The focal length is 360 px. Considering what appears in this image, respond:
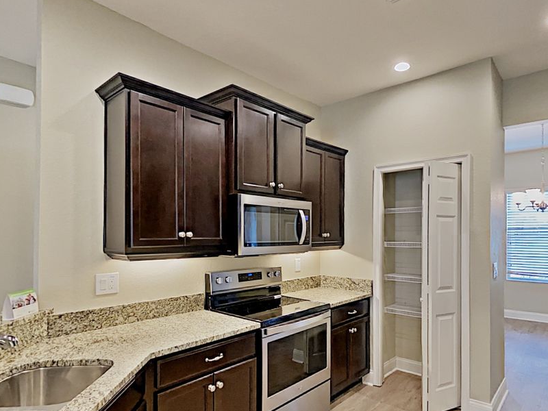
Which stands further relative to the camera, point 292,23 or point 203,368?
point 292,23

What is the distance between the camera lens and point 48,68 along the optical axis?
7.45ft

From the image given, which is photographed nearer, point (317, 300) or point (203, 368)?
point (203, 368)

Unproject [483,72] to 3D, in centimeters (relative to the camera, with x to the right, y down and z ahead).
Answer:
(176, -109, 297)

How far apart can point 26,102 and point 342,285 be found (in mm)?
3270

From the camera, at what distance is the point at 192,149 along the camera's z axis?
8.25ft

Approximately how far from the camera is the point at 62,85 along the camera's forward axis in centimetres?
231

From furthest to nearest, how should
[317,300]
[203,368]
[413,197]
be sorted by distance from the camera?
[413,197] > [317,300] > [203,368]

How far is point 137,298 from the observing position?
8.22 feet

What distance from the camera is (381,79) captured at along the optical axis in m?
3.48

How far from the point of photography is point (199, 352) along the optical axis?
2017mm

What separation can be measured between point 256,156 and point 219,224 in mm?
612

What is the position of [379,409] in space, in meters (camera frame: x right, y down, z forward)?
(0.92, 1.77, 2.92)

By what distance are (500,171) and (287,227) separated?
199 centimetres

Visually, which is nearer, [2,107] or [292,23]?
[292,23]

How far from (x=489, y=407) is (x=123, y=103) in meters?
3.47

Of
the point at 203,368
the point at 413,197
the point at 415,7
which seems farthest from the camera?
the point at 413,197

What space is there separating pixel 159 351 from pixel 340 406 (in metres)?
1.94

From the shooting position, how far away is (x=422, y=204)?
295 cm

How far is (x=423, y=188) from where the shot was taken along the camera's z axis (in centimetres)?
288

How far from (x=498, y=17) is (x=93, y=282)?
3.14m

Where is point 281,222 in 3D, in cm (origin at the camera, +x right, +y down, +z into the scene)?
(8, 15, 298)

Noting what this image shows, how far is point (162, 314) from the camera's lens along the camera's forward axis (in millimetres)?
2578
